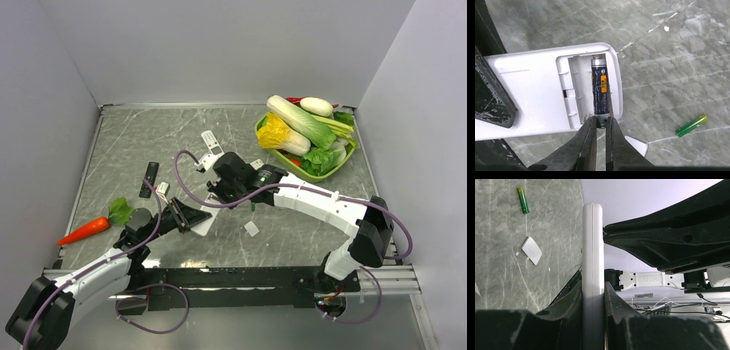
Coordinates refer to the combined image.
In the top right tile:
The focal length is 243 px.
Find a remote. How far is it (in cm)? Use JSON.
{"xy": [532, 91], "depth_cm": 14.9}
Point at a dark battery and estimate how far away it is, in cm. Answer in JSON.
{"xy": [599, 87], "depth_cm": 14.0}
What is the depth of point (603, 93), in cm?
14.0
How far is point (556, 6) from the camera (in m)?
0.288
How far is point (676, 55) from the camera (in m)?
0.299
